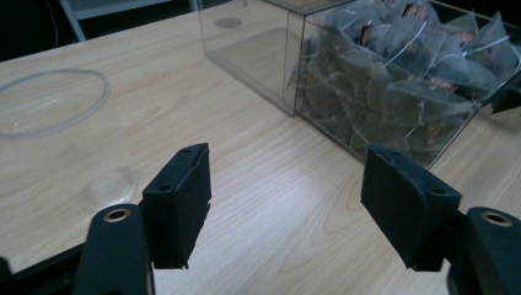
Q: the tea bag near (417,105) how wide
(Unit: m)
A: 0.025 m
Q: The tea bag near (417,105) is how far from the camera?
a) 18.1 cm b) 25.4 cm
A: a
